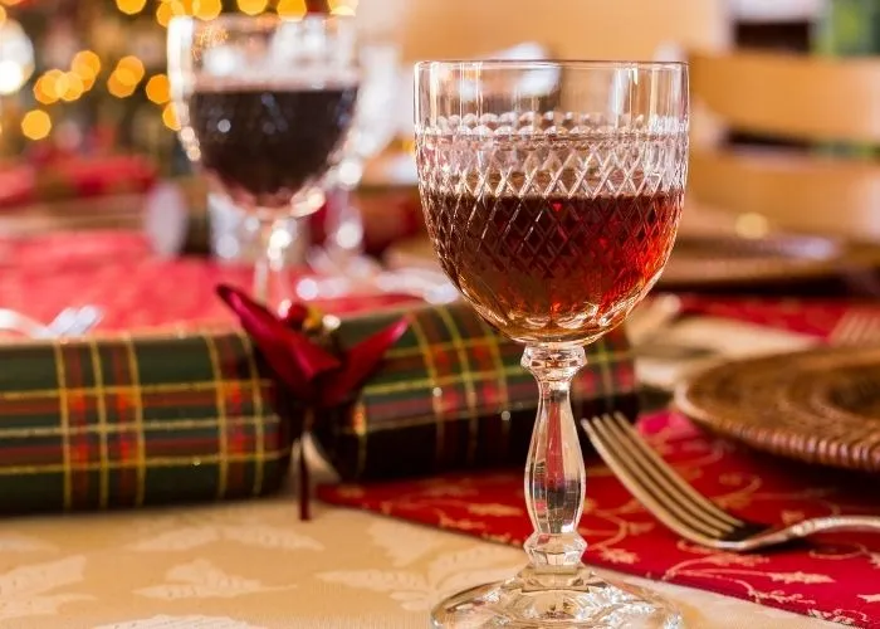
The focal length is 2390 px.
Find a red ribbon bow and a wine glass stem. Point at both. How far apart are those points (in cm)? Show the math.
Red ribbon bow: pixel (308, 362), depth ≈ 77.7 cm
Wine glass stem: pixel (555, 463), depth ≈ 66.5 cm
Gap in the image plane ≈ 7.9 cm
Depth gap = 77.7 - 66.5 = 11.2 cm
Straight-line distance = √(gap in the image plane² + depth gap²) = √(7.9² + 11.2²) = 13.7 cm
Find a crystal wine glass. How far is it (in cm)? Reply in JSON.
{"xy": [264, 116], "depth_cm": 92.7}
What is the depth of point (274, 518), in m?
0.767
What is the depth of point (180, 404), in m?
0.776
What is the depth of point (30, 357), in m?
0.771
